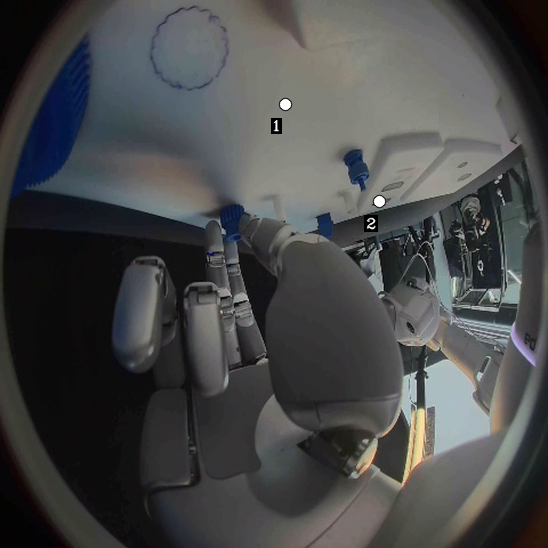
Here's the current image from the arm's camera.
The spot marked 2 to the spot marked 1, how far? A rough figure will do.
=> 165 mm
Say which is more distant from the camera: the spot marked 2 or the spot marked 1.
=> the spot marked 2
